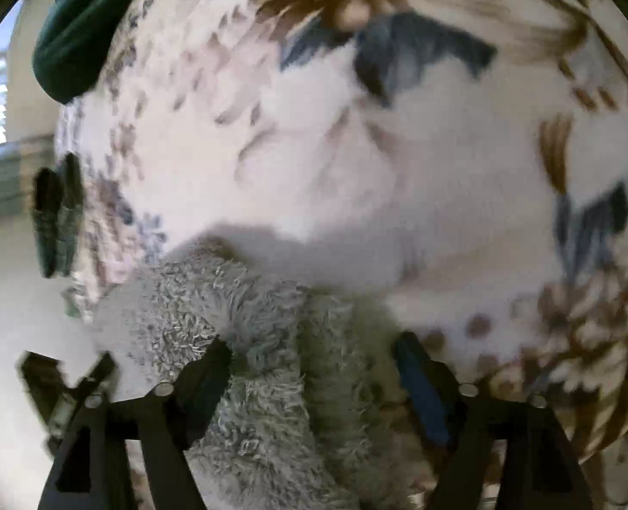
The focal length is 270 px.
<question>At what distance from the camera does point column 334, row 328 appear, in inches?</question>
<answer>4.3</answer>
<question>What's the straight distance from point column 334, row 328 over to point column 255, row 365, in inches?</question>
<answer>1.5</answer>
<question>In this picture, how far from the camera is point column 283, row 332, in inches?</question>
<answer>4.1</answer>
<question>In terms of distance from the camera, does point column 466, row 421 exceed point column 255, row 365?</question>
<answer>no</answer>
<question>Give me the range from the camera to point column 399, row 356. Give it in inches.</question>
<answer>3.9</answer>
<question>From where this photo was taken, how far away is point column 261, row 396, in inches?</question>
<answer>3.8</answer>
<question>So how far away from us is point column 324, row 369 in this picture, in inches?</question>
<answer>4.1</answer>
